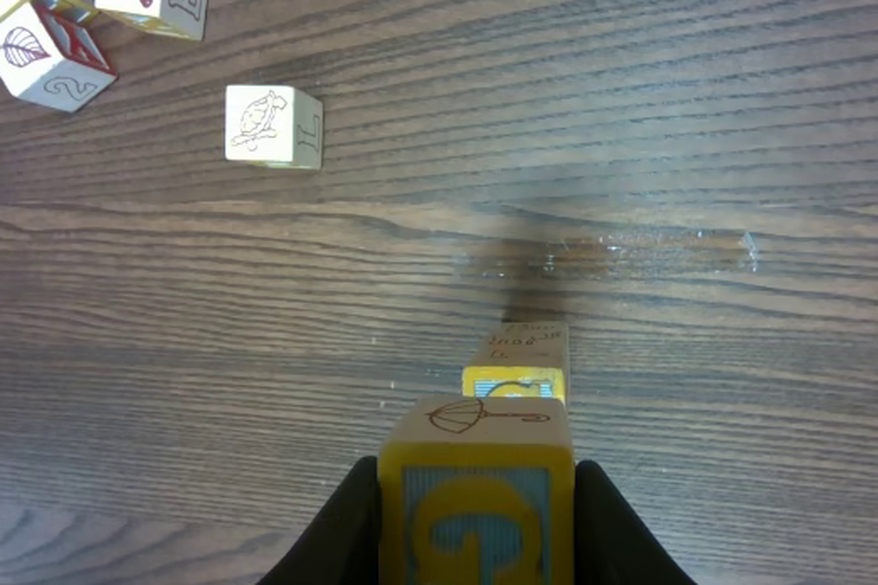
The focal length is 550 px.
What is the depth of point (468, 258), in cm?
24.7
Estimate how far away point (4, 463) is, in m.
0.290
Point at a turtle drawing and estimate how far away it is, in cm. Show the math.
Pixel: (256, 121)
Edges: (249, 148), (273, 93)
Size in pixels = sqrt((273 - 249)^2 + (148 - 93)^2) = 60 px
Real size: about 2.5 cm
Depth = focal length * real size / size in pixels = 550 * 2.5 / 60 = 22.9 cm
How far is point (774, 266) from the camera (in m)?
0.229
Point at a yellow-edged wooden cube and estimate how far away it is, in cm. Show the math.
Pixel: (518, 368)
Edges: (471, 362), (567, 362)
Size in pixels = 567 - 471 = 96 px
Real size: about 2.9 cm
Depth = focal length * real size / size in pixels = 550 * 2.9 / 96 = 16.6 cm
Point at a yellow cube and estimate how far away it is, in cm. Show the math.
Pixel: (476, 469)
Edges: (382, 495), (572, 495)
Size in pixels = 572 - 382 = 190 px
Real size: about 2.9 cm
Depth = focal length * real size / size in pixels = 550 * 2.9 / 190 = 8.4 cm
